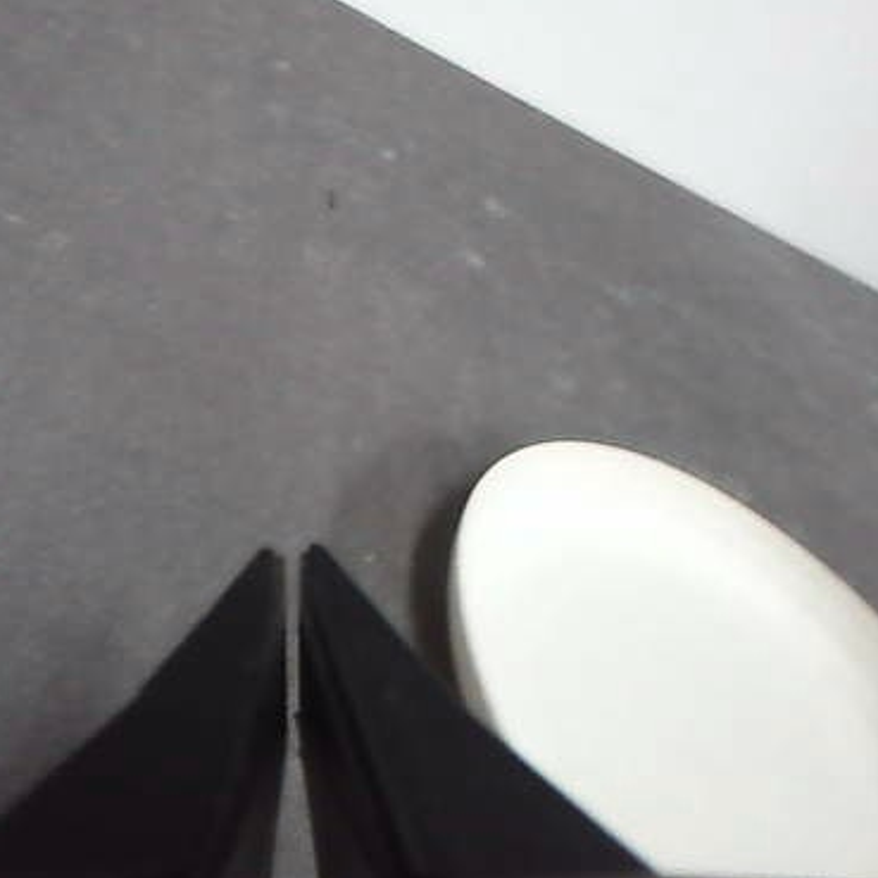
Sideways distance, fingertips to the white plate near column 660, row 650? I need it in cm. Answer: Right 11.5 centimetres
Along the gripper's forward direction, how far do the fingertips have left to the white plate? I need it in cm. Answer: 18.2 centimetres
Which one, up or down in the camera frame, makes the tool point straight at the white plate? Answer: Down
